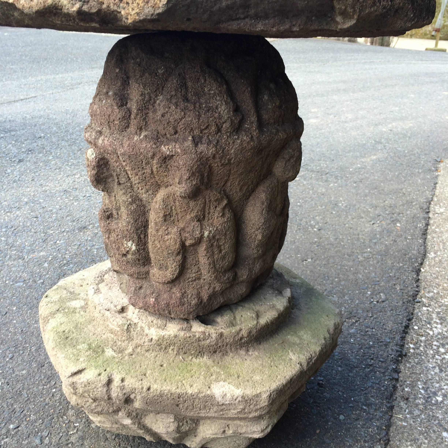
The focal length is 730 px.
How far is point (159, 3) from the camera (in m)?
0.806
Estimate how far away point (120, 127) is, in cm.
100.2
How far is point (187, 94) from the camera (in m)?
0.989
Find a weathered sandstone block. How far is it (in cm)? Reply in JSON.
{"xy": [192, 166], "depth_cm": 98.7}
